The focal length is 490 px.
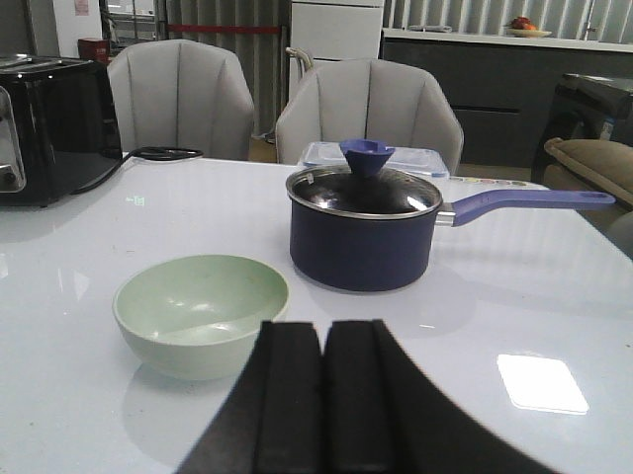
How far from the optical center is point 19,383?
0.36 m

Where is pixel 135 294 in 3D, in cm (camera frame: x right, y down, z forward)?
(-14.5, 5.7, 40.1)

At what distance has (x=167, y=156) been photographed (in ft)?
2.98

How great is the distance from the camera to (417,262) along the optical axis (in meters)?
0.52

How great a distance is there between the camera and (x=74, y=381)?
14.50 inches

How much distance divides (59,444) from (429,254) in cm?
43.3

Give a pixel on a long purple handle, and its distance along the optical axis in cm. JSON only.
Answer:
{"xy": [524, 203], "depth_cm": 51.9}

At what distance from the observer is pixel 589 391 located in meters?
0.39

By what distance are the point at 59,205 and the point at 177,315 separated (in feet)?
1.14

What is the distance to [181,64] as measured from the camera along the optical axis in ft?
4.96

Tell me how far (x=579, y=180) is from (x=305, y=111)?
854 millimetres

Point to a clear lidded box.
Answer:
[420, 162]

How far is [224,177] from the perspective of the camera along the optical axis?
0.83m

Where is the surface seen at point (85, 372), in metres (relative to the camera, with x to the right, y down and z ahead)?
(-0.175, 0.113, 0.378)

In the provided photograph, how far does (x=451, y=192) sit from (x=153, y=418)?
62.1 centimetres

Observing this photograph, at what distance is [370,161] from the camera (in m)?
0.51

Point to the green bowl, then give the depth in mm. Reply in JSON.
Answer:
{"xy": [200, 313], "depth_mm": 449}

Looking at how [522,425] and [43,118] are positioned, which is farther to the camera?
[43,118]

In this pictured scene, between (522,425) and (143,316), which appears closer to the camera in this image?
(522,425)

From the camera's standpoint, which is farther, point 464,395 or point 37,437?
point 464,395
